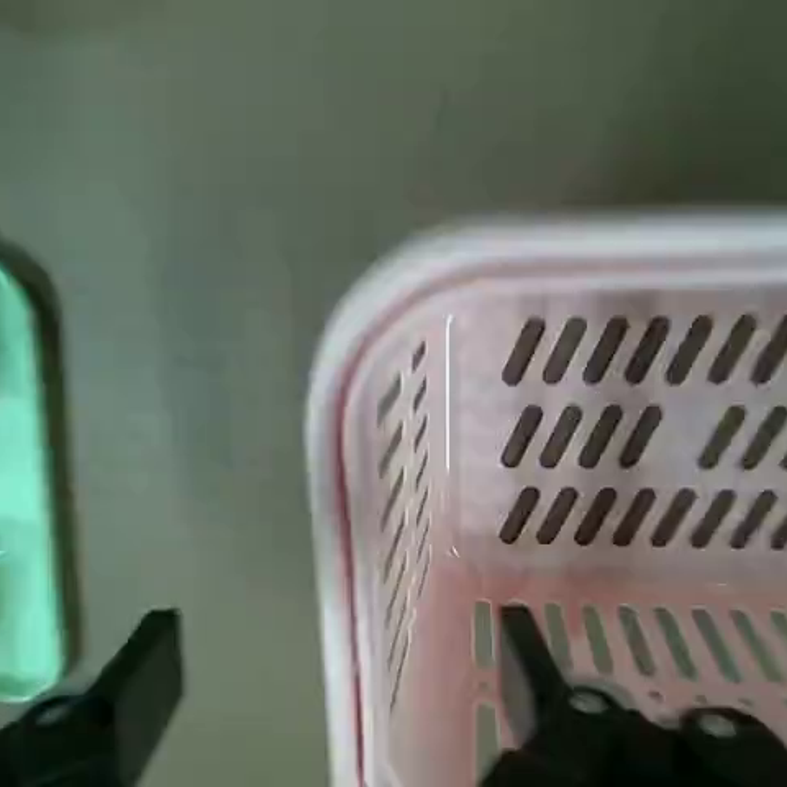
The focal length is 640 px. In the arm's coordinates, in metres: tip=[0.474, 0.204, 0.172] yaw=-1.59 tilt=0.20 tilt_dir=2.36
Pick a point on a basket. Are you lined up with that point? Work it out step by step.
Basket: at (618, 427)
Spot straight below the gripper: (353, 591)
Error right in the picture ≈ 0.098 m
Error up in the picture ≈ 0.003 m
Picture right, in the arm's axes = (cos(yaw), sin(yaw)) = (cos(-1.59), sin(-1.59)) = (-0.019, -1.000)
Picture up, in the arm's axes = (-sin(yaw), cos(yaw)) = (1.000, -0.019)
Move = error right × picture right + error up × picture up = 0.098 × (-0.019, -1.000) + 0.003 × (1.000, -0.019) = (0.001, -0.098) m
New position = tip + move = (0.474, 0.204) + (0.001, -0.098) = (0.475, 0.106) m
Distance to move = √(0.001² + (-0.098)²) = 0.098 m
Lined up (within 0.02 m)? 0.098 ≥ 0.02, so no
